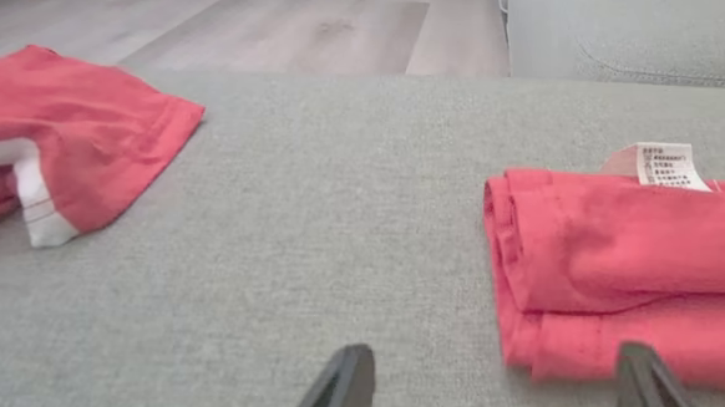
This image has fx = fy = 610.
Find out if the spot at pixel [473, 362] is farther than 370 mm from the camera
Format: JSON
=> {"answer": false}
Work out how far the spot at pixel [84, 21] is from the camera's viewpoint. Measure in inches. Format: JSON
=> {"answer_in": 83.4}
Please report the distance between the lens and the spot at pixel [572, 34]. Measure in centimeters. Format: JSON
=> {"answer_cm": 70.4}
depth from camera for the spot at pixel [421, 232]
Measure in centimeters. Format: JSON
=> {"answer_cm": 24.0}
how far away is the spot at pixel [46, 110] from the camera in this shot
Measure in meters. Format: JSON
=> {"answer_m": 0.307}
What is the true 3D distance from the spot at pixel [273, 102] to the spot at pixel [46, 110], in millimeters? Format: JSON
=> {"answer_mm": 118}
